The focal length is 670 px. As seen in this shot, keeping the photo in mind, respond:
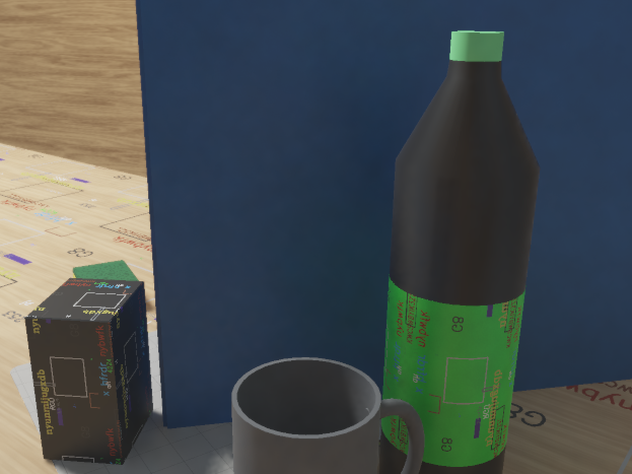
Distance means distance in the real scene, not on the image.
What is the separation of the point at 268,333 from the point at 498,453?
19.2 centimetres

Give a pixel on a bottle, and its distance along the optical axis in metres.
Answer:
(459, 270), 0.401 metres

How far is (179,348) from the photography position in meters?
0.522

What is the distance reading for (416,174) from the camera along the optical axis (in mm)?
399

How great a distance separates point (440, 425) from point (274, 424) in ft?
0.351

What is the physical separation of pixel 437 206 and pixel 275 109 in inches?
5.93

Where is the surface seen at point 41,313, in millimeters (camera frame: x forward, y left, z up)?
(471, 194, -54)

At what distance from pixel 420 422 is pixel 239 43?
0.276 m

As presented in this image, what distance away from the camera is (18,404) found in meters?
0.573

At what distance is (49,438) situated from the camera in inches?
19.51

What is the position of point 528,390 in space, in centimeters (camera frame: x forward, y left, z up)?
(60.9, -19.0, -13.7)

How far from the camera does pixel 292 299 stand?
0.530 m

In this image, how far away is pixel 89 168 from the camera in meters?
1.414

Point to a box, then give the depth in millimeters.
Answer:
(90, 369), 474 millimeters

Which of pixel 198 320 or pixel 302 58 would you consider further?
pixel 198 320

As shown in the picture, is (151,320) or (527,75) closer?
(527,75)

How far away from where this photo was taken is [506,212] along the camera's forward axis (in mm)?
392

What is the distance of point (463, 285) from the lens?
0.403 meters
